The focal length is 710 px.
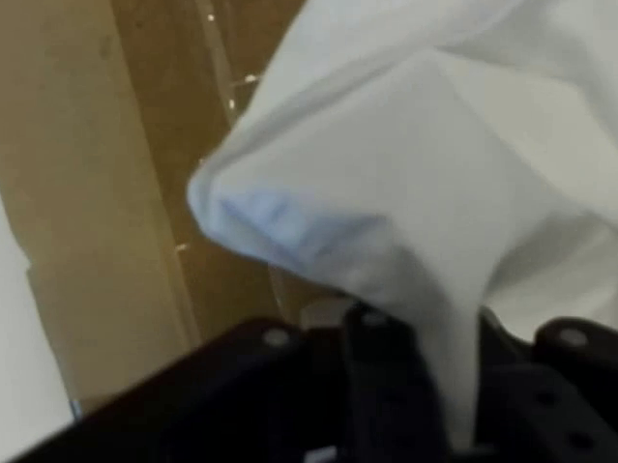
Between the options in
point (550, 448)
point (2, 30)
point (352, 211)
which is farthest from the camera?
point (2, 30)

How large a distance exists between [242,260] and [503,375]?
0.07 metres

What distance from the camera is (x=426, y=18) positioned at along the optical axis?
0.416 ft

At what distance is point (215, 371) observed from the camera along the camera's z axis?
4.33 inches

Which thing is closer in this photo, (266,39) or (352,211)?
(352,211)

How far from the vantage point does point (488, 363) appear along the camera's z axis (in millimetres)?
111

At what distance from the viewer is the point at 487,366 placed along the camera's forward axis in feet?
0.36

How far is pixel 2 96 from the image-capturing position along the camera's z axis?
0.15 m

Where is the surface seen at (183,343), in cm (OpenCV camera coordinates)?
(-2.9, 2.5, 16.0)

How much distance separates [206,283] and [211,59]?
50mm

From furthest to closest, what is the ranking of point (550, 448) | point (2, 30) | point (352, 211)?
point (2, 30), point (352, 211), point (550, 448)

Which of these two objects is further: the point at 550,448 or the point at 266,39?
the point at 266,39

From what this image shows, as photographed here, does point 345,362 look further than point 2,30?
No

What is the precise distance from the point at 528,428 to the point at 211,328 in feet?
0.27

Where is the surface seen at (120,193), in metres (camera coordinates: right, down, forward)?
(-0.042, -0.008, 0.156)

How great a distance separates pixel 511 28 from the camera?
13.1 cm

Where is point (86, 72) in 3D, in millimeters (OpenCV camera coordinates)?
(-49, -35, 153)

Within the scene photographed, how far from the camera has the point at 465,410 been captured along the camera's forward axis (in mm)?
112

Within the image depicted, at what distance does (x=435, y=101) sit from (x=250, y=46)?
0.05m

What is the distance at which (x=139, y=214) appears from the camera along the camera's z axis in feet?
0.51

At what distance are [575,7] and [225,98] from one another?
7.1 cm

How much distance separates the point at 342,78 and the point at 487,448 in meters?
0.06

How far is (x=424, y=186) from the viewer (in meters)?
0.12
